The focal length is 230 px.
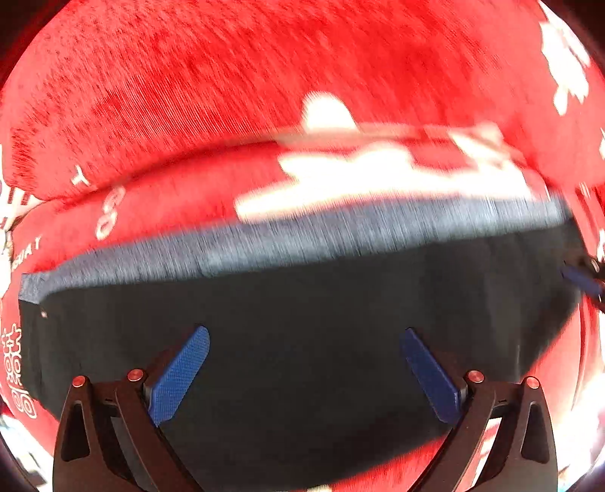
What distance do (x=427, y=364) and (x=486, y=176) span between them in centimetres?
19.7

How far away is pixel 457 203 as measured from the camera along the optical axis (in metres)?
0.16

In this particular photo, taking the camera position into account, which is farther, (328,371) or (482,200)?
(482,200)

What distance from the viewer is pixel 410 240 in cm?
15.7

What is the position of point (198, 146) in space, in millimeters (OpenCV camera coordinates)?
(-79, -82, 149)

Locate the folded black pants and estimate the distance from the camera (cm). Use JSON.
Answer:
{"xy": [303, 322], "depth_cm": 14.2}

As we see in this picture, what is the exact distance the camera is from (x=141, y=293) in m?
0.15

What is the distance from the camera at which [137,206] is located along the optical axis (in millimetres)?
160

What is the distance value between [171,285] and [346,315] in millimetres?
125

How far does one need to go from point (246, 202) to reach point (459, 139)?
21.1cm

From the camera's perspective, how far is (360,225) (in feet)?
0.52

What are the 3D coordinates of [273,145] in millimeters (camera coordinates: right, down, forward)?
(-24, -88, 170)

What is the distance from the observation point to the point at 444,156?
0.551ft

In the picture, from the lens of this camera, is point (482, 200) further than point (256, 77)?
Yes

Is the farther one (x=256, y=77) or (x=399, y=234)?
(x=399, y=234)

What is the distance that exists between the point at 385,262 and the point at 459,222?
0.260 ft

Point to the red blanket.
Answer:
[264, 95]

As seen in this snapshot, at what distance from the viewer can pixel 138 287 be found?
0.15 meters

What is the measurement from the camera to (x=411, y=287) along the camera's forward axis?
0.486 feet
